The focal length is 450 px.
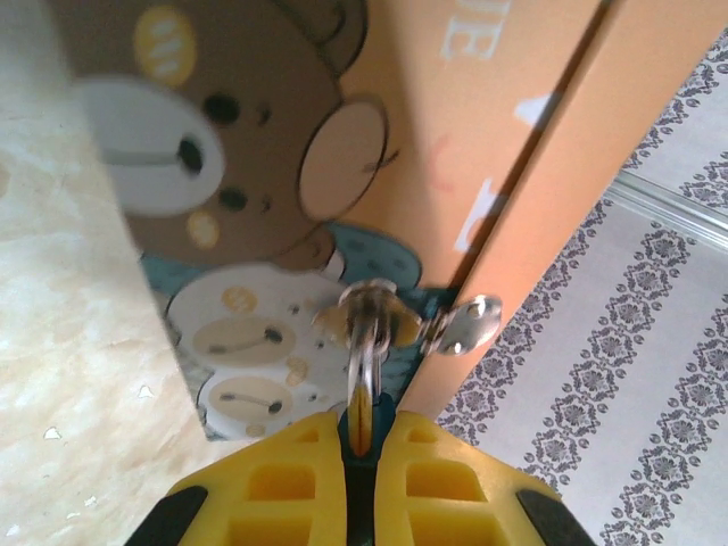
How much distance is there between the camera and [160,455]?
0.298m

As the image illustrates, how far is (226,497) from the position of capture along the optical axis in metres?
0.061

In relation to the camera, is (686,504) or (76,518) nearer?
(76,518)

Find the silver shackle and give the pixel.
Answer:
(364, 334)

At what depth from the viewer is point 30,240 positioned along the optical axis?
0.139m

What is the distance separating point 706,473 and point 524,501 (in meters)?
0.772

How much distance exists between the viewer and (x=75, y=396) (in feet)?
0.639

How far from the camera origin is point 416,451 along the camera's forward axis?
2.96 inches

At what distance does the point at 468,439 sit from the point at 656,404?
28.0cm

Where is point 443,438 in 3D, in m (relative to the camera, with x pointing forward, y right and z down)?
(0.080, 0.016, 0.029)

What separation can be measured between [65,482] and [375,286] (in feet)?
0.733

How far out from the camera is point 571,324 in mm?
696

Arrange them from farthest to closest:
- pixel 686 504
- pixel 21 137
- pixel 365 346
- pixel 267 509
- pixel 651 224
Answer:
1. pixel 651 224
2. pixel 686 504
3. pixel 21 137
4. pixel 365 346
5. pixel 267 509

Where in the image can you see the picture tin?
(240, 149)

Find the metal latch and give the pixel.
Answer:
(469,324)

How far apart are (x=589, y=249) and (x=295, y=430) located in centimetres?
74.8

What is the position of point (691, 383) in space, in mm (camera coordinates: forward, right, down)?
(650, 492, 158)

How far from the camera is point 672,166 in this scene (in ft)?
2.100

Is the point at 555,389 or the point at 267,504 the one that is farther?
the point at 555,389

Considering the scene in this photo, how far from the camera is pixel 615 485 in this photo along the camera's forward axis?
0.636 m
